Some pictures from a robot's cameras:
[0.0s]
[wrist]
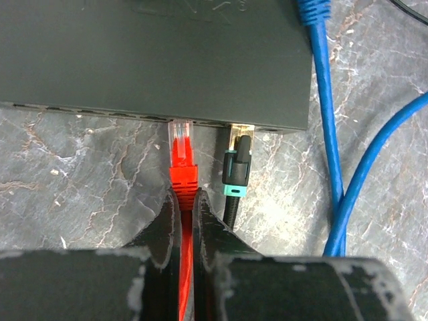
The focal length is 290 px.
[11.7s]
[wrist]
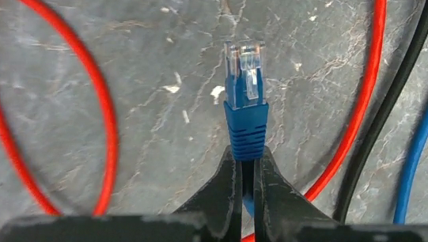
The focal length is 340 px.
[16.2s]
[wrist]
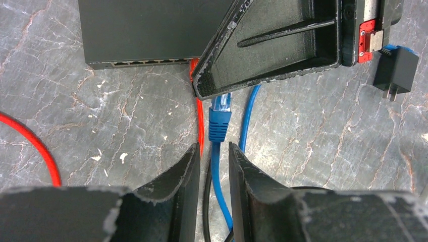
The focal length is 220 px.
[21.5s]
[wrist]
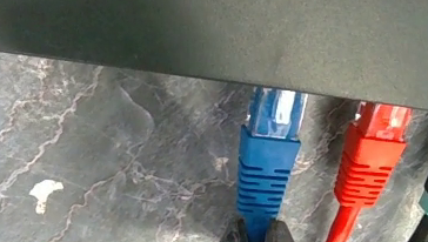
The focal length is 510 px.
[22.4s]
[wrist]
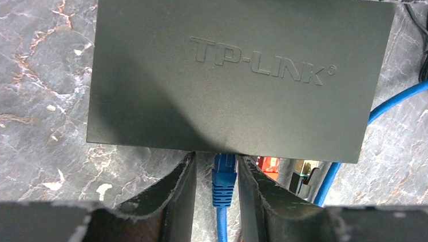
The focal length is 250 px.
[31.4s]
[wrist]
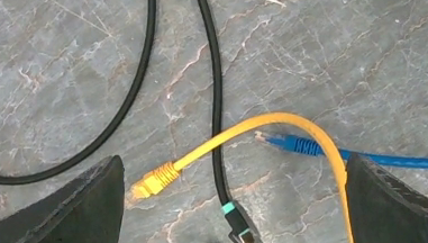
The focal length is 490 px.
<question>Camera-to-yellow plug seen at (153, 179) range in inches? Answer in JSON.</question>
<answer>{"answer_in": 13.2}</answer>
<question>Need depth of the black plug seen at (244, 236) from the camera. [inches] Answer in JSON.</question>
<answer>{"answer_in": 12.3}</answer>
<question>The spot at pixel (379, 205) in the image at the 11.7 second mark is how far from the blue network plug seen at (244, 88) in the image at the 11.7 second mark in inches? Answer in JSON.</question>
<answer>{"answer_in": 5.5}</answer>
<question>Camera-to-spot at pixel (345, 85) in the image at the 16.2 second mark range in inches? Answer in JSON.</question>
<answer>{"answer_in": 11.3}</answer>
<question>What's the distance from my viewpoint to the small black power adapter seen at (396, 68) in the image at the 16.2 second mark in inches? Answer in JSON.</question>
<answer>{"answer_in": 10.8}</answer>
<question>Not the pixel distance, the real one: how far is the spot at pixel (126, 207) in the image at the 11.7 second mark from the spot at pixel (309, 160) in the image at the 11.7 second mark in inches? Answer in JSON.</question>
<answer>{"answer_in": 4.5}</answer>
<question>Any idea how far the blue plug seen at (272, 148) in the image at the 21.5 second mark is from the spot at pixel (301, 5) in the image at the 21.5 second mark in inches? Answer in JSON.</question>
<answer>{"answer_in": 1.5}</answer>
